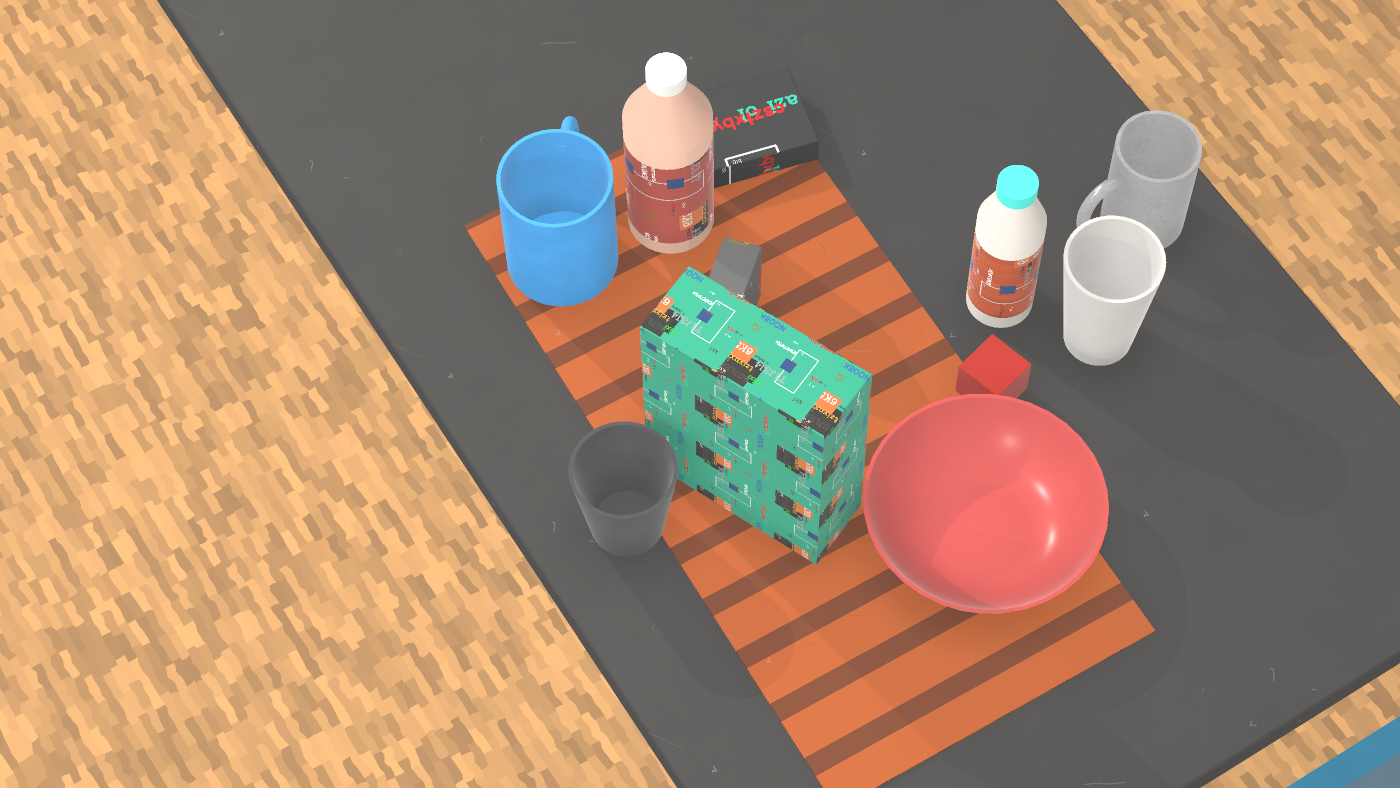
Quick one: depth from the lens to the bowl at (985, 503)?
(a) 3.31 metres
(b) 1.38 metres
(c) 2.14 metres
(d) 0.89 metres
c
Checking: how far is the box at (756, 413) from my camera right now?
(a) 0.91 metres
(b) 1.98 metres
b
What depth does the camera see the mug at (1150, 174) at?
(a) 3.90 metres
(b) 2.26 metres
b
